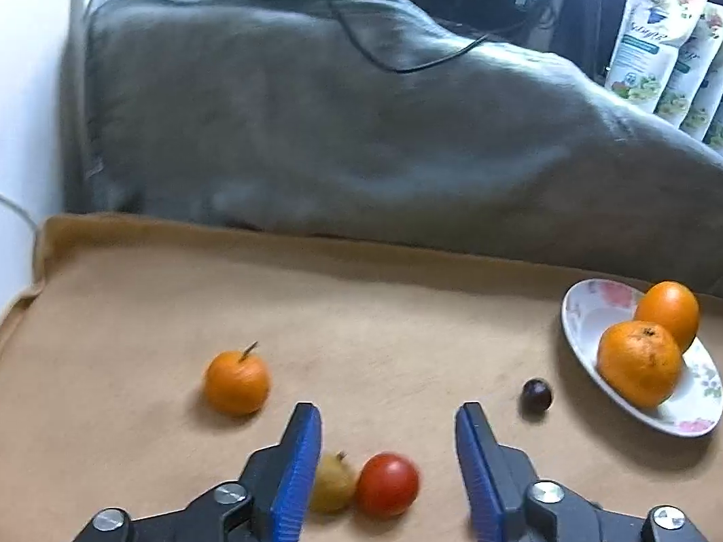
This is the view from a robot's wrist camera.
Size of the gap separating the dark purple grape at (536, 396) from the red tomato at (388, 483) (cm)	10.0
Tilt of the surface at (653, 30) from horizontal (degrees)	74
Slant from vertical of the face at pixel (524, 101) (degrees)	17
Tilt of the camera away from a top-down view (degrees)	53
